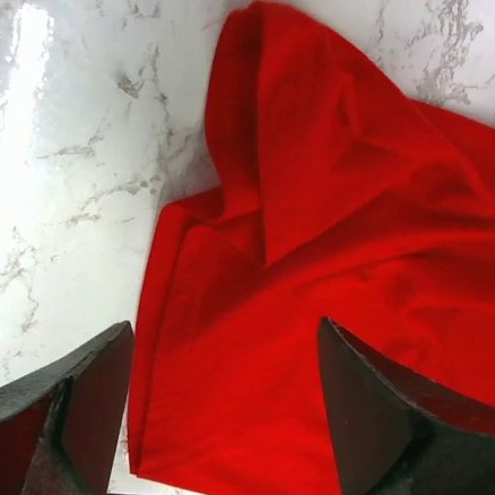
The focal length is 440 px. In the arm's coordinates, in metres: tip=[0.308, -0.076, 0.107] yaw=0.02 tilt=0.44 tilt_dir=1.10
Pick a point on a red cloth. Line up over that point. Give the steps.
Red cloth: pixel (373, 209)
Where the gripper would land: (186, 228)
Error right in the picture ≈ 0.103 m
Error up in the picture ≈ 0.002 m
Picture right, in the arm's axes = (cos(yaw), sin(yaw)) = (cos(0.02), sin(0.02)) = (1.000, 0.020)
Picture up, in the arm's axes = (-sin(yaw), cos(yaw)) = (-0.020, 1.000)
Move = error right * picture right + error up * picture up = 0.103 * (1.000, 0.020) + 0.002 * (-0.020, 1.000) = (0.103, 0.004) m
New position = tip + move = (0.308, -0.076) + (0.103, 0.004) = (0.411, -0.072) m
Distance to move = sqrt(0.103^2 + 0.004^2) = 0.103 m
Lined up to begin with (within 0.02 m)? 0.103 >= 0.02, so no
